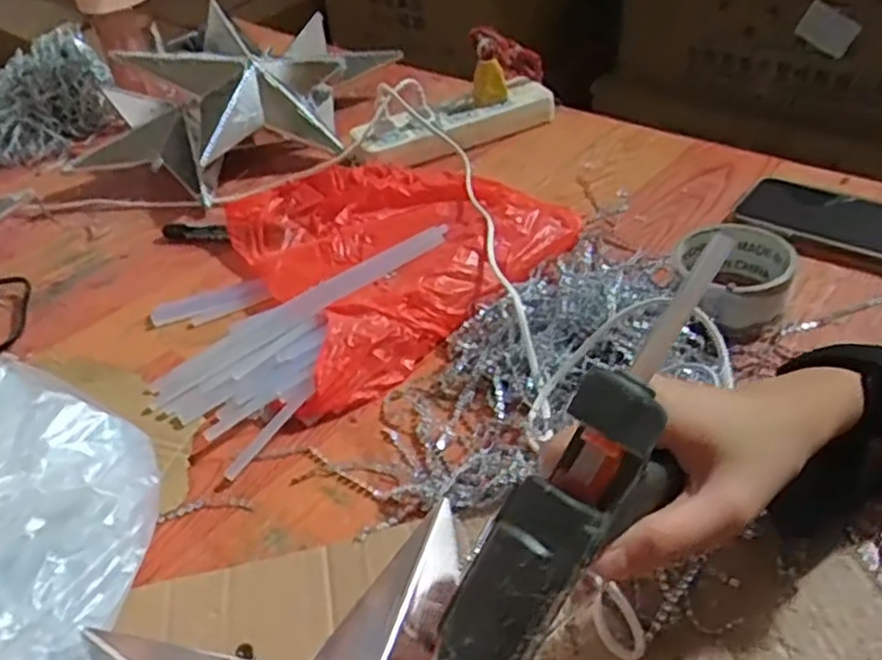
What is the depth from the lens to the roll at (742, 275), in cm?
52.5
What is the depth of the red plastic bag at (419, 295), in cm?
63.8
